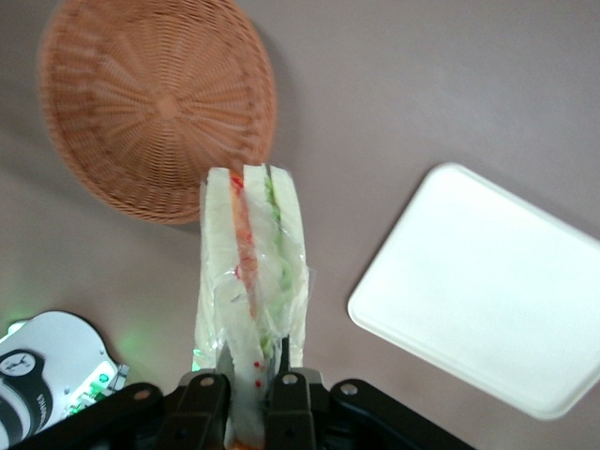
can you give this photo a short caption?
robot gripper above a table with assorted items
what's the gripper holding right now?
a sandwich in clear plastic wrap
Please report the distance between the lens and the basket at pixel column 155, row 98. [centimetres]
47.3 centimeters.
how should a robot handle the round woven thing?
pinch it gently by the rim
